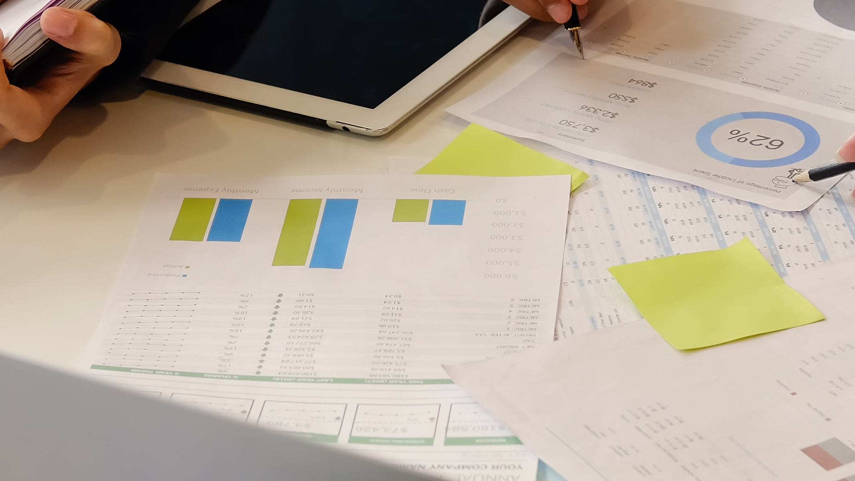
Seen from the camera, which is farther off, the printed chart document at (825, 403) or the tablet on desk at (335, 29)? Ranking the printed chart document at (825, 403) and the tablet on desk at (335, 29) by depth, the farther comes out as the tablet on desk.
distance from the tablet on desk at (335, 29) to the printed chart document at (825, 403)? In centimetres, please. Measured in 3D, the distance from the tablet on desk at (335, 29) to the printed chart document at (825, 403) is 35.6 centimetres.
